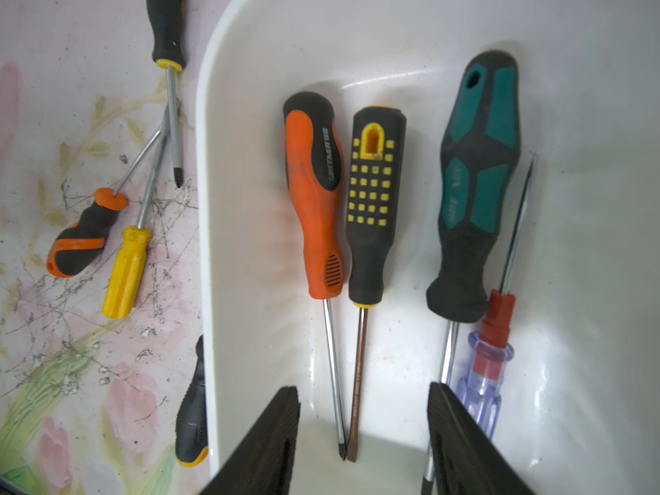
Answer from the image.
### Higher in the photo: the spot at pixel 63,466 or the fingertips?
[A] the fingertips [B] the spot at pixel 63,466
[A] the fingertips

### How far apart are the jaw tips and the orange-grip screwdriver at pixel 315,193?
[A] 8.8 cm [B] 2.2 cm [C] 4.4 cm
[A] 8.8 cm

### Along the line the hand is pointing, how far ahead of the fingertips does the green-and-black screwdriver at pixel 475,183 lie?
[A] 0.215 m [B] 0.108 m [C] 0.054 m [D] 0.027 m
[C] 0.054 m

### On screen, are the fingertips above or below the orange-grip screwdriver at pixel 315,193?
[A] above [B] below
[B] below

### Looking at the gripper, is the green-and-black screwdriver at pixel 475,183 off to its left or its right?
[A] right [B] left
[A] right

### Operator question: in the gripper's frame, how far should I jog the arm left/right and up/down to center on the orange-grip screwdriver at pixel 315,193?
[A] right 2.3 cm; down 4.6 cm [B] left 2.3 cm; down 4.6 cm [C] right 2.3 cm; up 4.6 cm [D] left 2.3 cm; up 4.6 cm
[D] left 2.3 cm; up 4.6 cm

